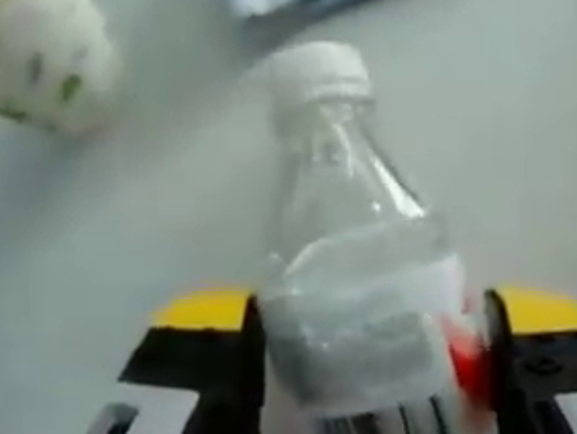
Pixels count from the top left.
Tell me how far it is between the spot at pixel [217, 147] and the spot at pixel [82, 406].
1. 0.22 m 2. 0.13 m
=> 2
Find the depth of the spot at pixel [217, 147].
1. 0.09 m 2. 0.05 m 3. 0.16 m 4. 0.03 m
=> 3
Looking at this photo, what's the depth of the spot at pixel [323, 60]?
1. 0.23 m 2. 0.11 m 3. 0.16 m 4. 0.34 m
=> 2
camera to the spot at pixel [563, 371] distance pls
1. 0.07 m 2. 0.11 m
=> 1
